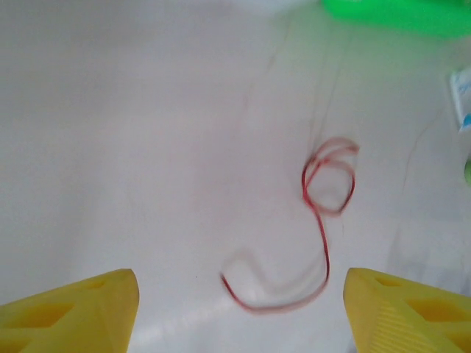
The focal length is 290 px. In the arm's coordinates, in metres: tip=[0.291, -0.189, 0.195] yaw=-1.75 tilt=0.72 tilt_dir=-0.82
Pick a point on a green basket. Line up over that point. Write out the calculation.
Green basket: pixel (436, 18)
Where the gripper would land: (145, 237)
Gap right in the image ≈ 0.340 m
Gap up in the image ≈ 0.261 m
Image right, in the arm's axes = (cos(yaw), sin(yaw)) = (cos(-1.75), sin(-1.75)) = (-0.178, -0.984)
Image up, in the arm's axes = (-sin(yaw), cos(yaw)) = (0.984, -0.178)
Move = gap right × image right + gap up × image up = 0.340 × (-0.178, -0.984) + 0.261 × (0.984, -0.178) = (0.196, -0.381) m
Target = tip + move = (0.291, -0.189) + (0.196, -0.381) = (0.487, -0.570) m
Distance to move = √(0.196² + (-0.381)²) = 0.428 m
Lined up before the move (within 0.02 m)? 0.428 ≥ 0.02, so no
